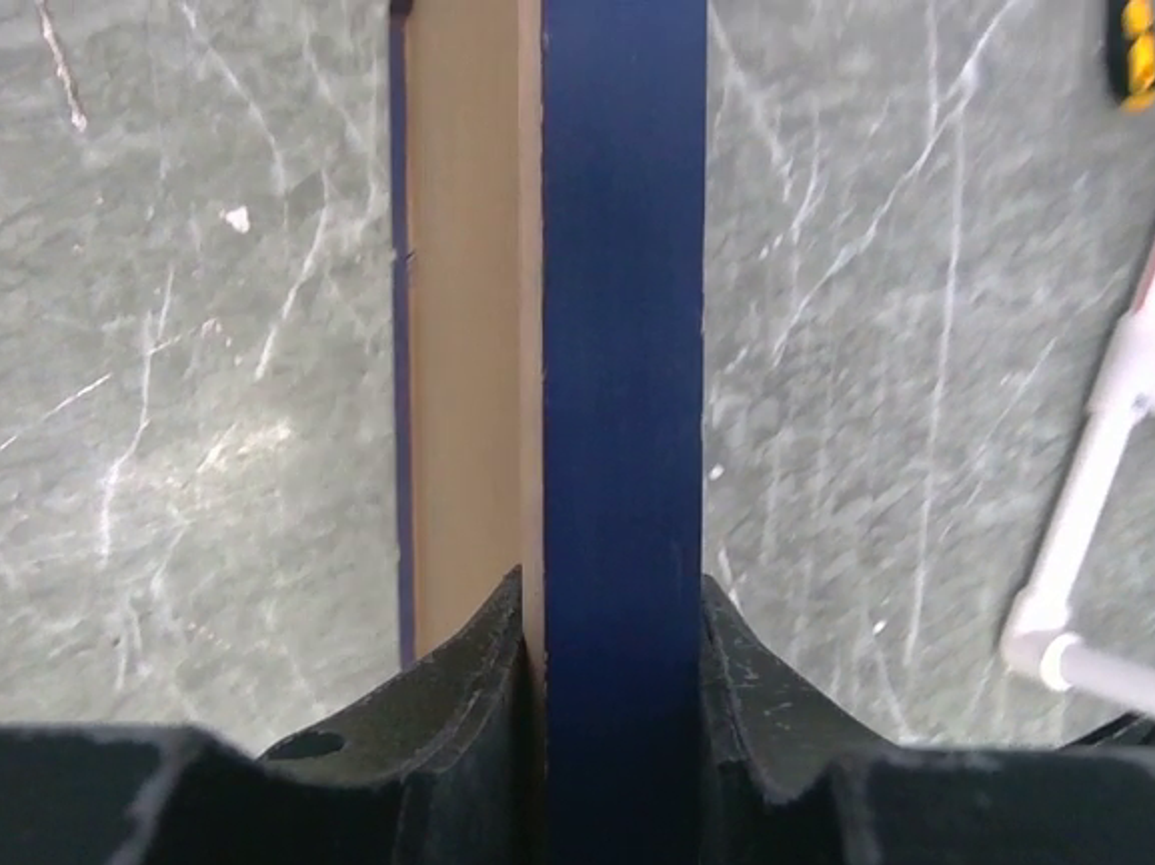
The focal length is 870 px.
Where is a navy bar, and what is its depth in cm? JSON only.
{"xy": [619, 45], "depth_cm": 9.0}
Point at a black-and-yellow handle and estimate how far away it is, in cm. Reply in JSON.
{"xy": [1133, 49], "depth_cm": 51.8}
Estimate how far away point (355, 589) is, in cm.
40.7
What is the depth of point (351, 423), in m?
0.40
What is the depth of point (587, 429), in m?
0.10
